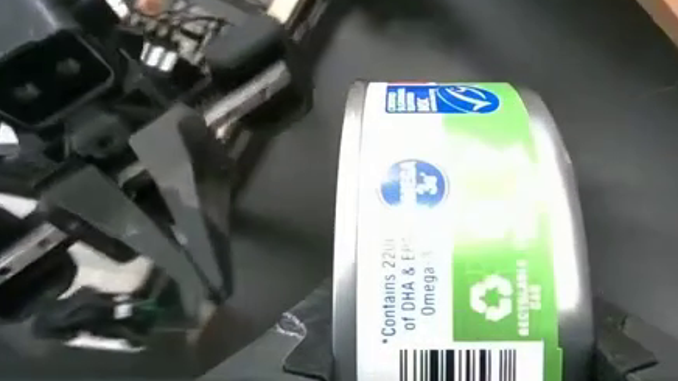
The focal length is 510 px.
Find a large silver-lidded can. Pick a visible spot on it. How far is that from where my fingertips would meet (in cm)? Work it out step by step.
Where the fingertips would meet: pixel (449, 279), depth ≈ 10.9 cm
Large silver-lidded can: pixel (464, 328), depth ≈ 6.9 cm
Forward = object depth − fingertip depth = 6.9 − 10.9 = -4.0 cm
Right of the fingertips ≈ -0.2 cm
Down from the fingertips ≈ 0.0 cm
Straight-line distance = √(forward² + right² + down²) = √((-4.0)² + (-0.2)² + 0.0²) = 4.0 cm
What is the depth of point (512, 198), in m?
0.076
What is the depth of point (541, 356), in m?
0.068
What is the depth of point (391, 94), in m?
0.092
